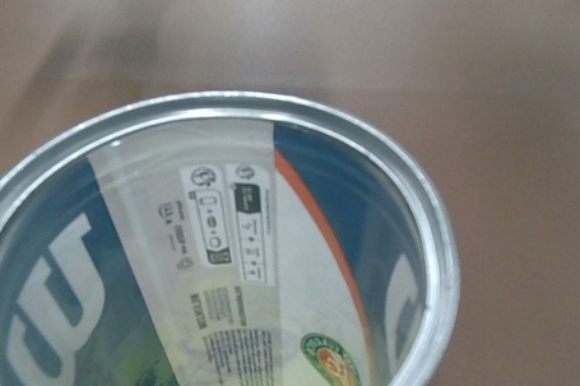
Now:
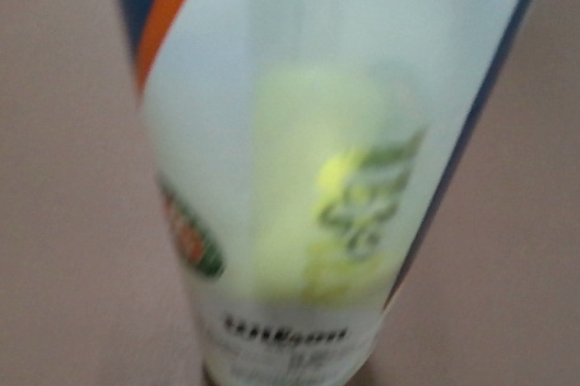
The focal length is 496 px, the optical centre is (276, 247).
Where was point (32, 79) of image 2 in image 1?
hidden
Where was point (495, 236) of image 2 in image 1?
out of view
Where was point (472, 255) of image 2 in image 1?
out of view
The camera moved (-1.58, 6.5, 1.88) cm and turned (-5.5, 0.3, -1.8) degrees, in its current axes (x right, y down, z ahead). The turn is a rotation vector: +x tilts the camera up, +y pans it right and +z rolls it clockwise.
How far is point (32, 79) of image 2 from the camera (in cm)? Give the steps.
In image 1: hidden, so can't triangulate
Depth ≈ 32.2 cm
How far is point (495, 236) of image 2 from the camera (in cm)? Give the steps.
In image 1: out of view, so can't triangulate
Depth ≈ 26.2 cm
